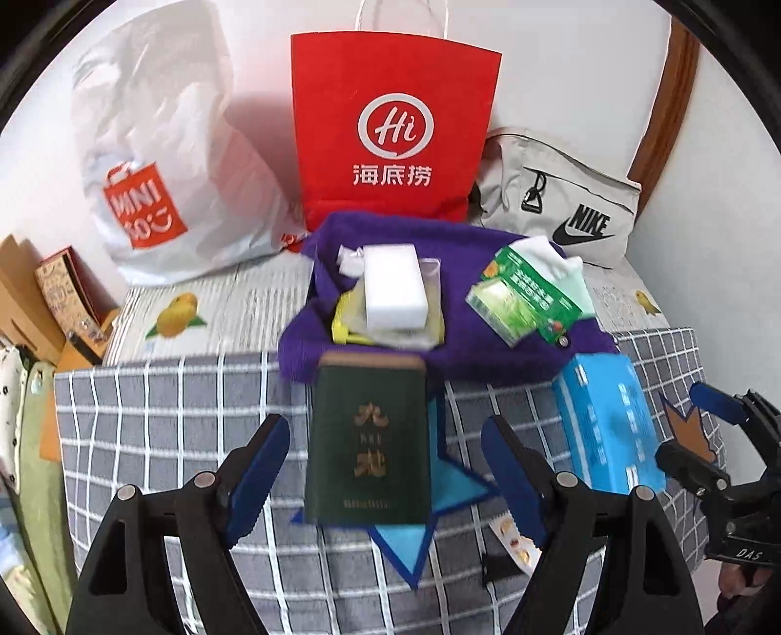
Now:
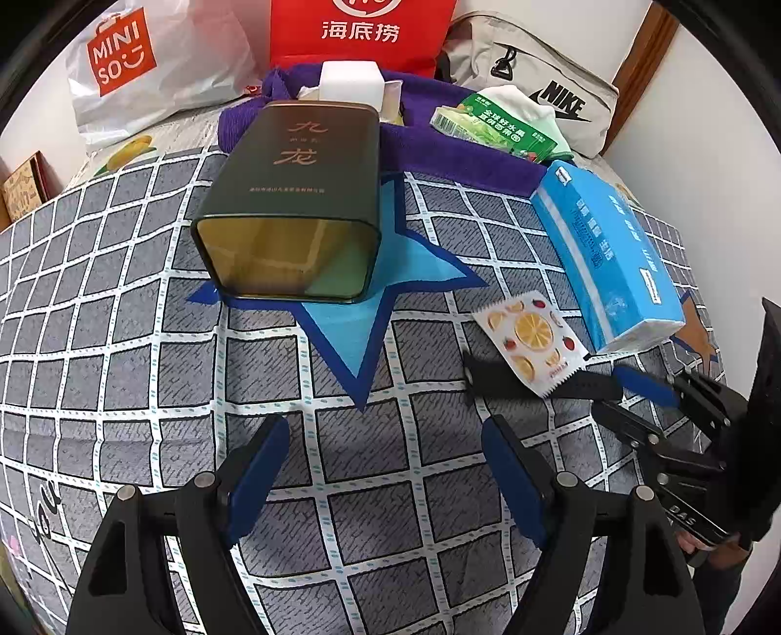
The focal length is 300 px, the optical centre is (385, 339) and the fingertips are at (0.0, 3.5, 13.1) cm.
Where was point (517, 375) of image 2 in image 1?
[516, 563]
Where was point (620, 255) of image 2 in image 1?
[612, 461]
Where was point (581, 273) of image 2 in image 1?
[581, 462]
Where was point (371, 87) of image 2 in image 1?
[415, 312]
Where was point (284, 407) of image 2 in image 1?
[368, 591]
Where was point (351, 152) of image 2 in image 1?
[409, 451]
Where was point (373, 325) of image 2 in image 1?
[422, 540]
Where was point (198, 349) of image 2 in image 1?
[306, 559]
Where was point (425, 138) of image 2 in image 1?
[464, 361]
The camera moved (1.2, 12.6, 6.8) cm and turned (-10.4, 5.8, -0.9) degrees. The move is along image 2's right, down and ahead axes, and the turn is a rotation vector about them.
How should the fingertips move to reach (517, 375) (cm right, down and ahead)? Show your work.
In image 1: (516, 563)
Lens distortion: too large to triangulate
Depth ~ 15.2 cm
Right of the camera ~ 7.2 cm
Down from the camera ~ 2.0 cm
From the fingertips = (right, down, depth) - fingertips = (7.2, 2.0, 15.2) - (0.0, 3.5, 13.1) = (7.2, -1.5, 2.1) cm
Between the fingers? no
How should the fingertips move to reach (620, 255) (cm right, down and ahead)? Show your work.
In image 1: (612, 461)
Lens distortion: too large to triangulate
Depth ~ 14.9 cm
Right of the camera ~ 15.7 cm
Down from the camera ~ -5.6 cm
From the fingertips = (right, down, depth) - fingertips = (15.7, -5.6, 14.9) - (0.0, 3.5, 13.1) = (15.7, -9.1, 1.8) cm
Between the fingers? no
